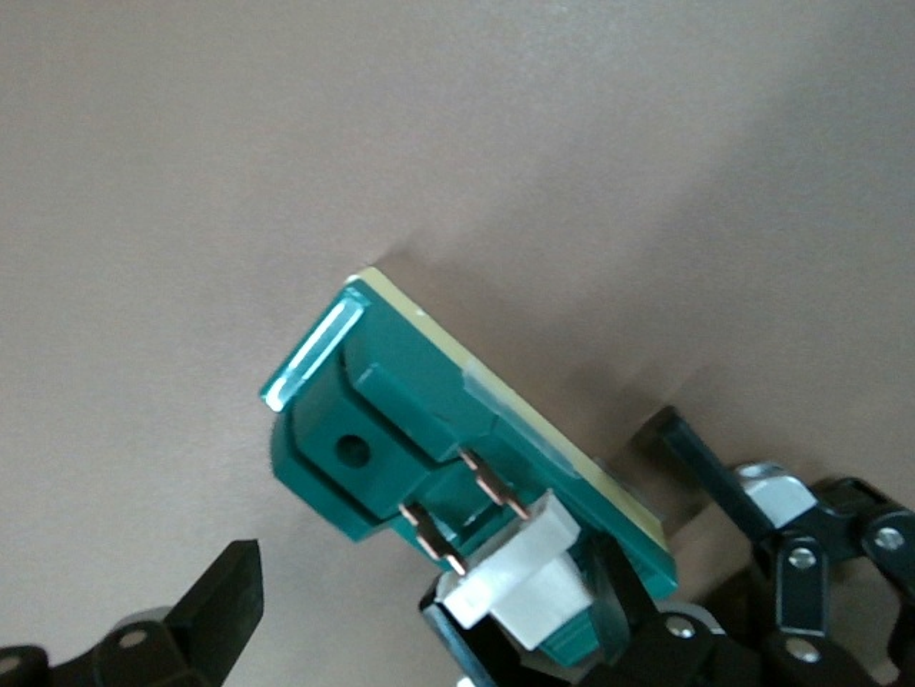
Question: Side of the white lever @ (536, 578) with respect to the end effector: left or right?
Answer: Right.

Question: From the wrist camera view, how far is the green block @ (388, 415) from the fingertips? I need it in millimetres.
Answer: 59 mm.

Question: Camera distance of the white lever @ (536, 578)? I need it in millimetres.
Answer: 134 mm.

